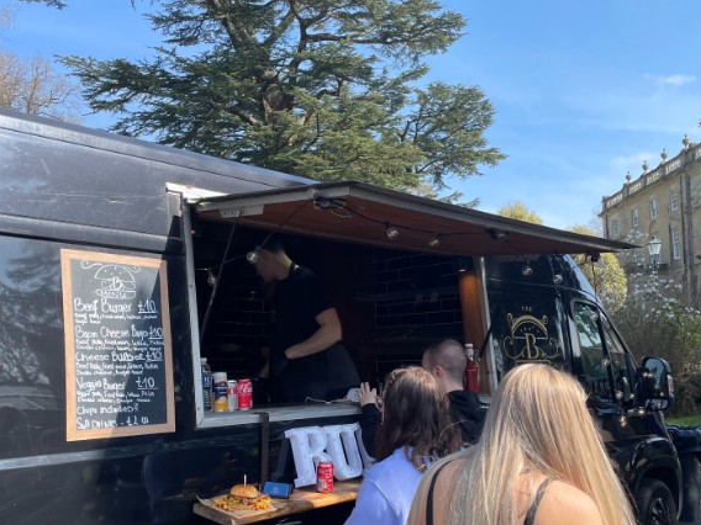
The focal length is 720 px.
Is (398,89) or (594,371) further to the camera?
(398,89)

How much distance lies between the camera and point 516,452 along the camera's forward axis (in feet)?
5.66

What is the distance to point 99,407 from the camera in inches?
98.5

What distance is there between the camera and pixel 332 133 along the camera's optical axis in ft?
54.4

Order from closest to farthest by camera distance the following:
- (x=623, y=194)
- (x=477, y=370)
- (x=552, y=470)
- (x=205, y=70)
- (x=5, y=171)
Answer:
(x=552, y=470) < (x=5, y=171) < (x=477, y=370) < (x=205, y=70) < (x=623, y=194)

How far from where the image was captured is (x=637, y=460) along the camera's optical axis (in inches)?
196

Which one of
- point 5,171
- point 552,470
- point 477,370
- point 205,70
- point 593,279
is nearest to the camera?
point 552,470

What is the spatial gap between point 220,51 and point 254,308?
1291cm

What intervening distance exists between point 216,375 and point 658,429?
11.8ft

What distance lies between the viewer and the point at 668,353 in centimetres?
1601

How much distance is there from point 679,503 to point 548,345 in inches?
73.3

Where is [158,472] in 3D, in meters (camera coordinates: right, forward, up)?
(-0.71, 2.62, -0.78)

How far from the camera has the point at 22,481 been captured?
88.1 inches

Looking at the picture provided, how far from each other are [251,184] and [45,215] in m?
1.06

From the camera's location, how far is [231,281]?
613 cm

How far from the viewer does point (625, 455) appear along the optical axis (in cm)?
485

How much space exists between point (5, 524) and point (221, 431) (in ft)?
2.98

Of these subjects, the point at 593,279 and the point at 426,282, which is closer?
the point at 426,282

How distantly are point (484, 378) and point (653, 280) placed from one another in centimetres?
2047

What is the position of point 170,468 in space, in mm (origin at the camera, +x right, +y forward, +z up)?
(-677, 2662, -779)

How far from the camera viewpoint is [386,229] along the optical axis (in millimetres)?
3989

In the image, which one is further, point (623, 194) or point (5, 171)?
point (623, 194)

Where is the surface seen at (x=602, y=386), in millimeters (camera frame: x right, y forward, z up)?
(1854, 5255, -913)
